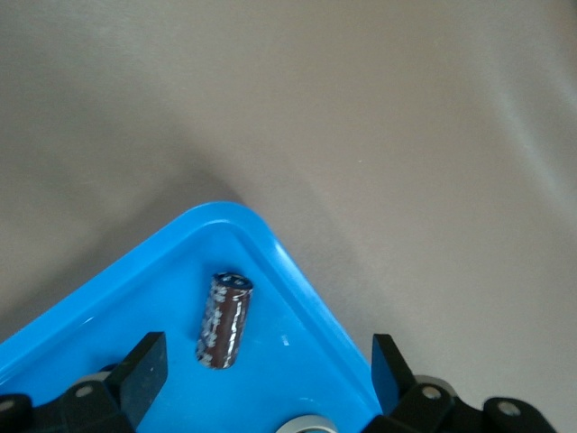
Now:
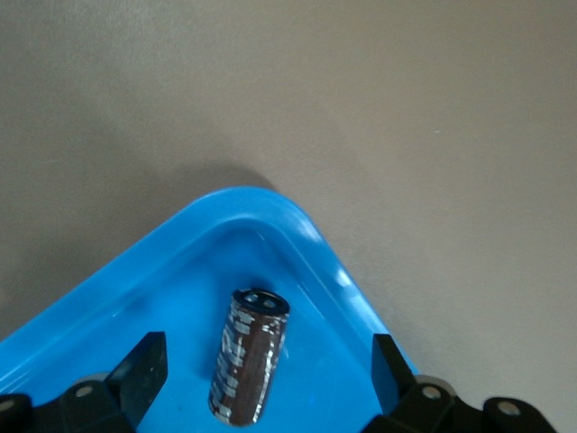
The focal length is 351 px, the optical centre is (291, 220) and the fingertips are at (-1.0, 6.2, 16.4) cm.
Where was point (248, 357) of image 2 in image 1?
[224, 318]
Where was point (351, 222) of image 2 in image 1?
[299, 225]
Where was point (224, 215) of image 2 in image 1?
[206, 220]
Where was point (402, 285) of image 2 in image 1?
[339, 273]
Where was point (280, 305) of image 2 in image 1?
[247, 283]
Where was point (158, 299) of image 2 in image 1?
[157, 280]
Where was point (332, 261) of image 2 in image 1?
[288, 260]
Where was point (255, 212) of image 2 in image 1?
[230, 219]
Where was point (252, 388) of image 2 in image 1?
[227, 341]
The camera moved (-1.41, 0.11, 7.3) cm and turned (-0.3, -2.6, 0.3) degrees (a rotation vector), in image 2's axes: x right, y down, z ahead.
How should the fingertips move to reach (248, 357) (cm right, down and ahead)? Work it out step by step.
Match in image 1: (224, 318)
Lens distortion: small
Without the rotation = (224, 318) rotated by (0.3, 2.6, -0.3) degrees = (241, 316)
Disparity in y = 316 − 357 = -41 px
Pixels from centre = 316 − 220 = 96 px
Depth = (focal length × move down − pixels from centre × move ahead) / disparity = (351 × 0.11 − 96 × 7.3) / (-41) = (38.61 − 700.8) / (-41) = -662.19 / (-41) = 16.2 cm
Right of the camera = (x − centre x) × depth / focal length = (248 − 291) × 16.2 / 351 = -2.0 cm
Down from the camera = (y − centre y) × depth / focal length = (357 − 220) × 16.2 / 351 = 6.3 cm
Offset = (right, down, depth) − fingertips = (-2.0, 6.3, 16.2) − (-1.0, 6.2, 16.4) = (-1.0, 0.1, -0.2) cm
Between the fingers? yes
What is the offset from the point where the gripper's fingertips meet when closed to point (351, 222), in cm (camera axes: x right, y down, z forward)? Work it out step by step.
Match in image 1: (299, 225)
Lens distortion: small
Without the rotation = (299, 225) rotated by (0.3, 2.6, -0.3) degrees = (315, 223)
Disparity in x = 315 − 351 = -36 px
Pixels from centre = 315 − 291 = 24 px
Depth = (focal length × move right − pixels from centre × move ahead) / disparity = (351 × (-1.41) − 24 × 7.3) / (-36) = (-494.91 − 175.2) / (-36) = -670.11 / (-36) = 18.6 cm
Right of the camera = (x − centre x) × depth / focal length = (351 − 291) × 18.6 / 351 = 3.2 cm
Down from the camera = (y − centre y) × depth / focal length = (222 − 220) × 18.6 / 351 = 0.1 cm
Offset = (right, down, depth) − fingertips = (3.2, 0.1, 18.6) − (-1.0, 6.2, 16.4) = (4.2, -6.1, 2.2) cm
Between the fingers? no
